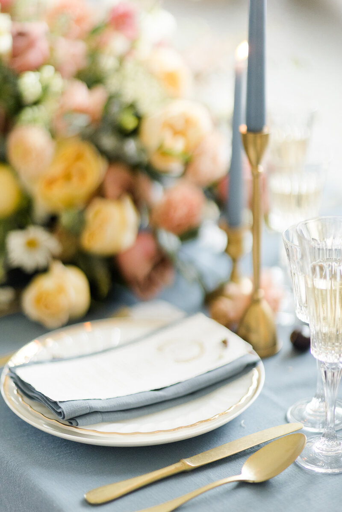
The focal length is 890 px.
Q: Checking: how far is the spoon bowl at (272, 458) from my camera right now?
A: I'd say 80.2 cm.
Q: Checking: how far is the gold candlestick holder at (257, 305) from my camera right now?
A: I'd say 100.3 cm.
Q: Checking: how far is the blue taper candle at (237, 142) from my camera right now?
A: I'd say 105.9 cm.
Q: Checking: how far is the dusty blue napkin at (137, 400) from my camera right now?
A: I'd say 85.4 cm.
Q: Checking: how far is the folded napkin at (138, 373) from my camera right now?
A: I'd say 91.2 cm.
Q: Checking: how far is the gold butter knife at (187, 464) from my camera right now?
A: I'd say 79.9 cm.
